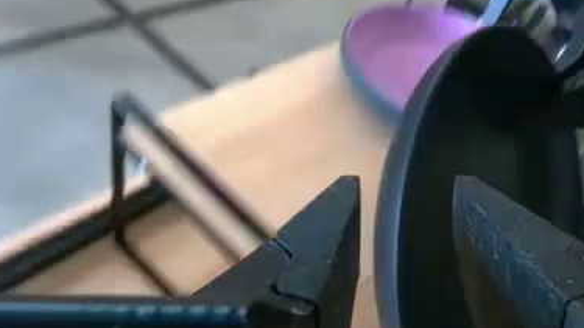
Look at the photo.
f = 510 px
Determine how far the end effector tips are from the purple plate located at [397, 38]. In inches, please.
~17.7 inches
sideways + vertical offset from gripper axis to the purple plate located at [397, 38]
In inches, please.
right by 0.8 inches, down by 2.2 inches
